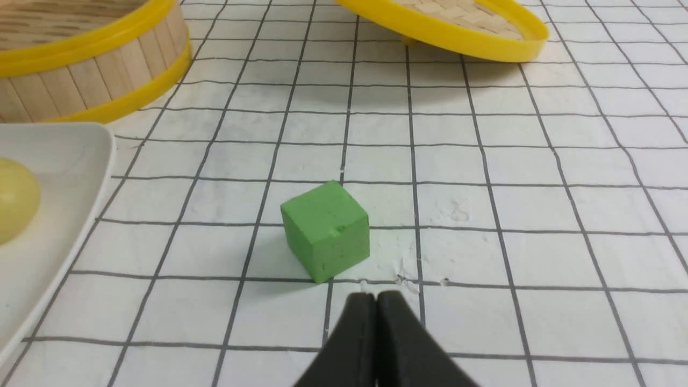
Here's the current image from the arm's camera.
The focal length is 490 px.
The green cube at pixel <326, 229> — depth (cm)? The camera is 25 cm from the green cube at pixel <326, 229>.
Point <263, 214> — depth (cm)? The camera is 31 cm from point <263, 214>.
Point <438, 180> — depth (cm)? The camera is 33 cm from point <438, 180>.
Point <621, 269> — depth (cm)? The camera is 27 cm from point <621, 269>.
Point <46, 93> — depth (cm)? The camera is 34 cm from point <46, 93>.
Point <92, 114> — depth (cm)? The camera is 37 cm from point <92, 114>.
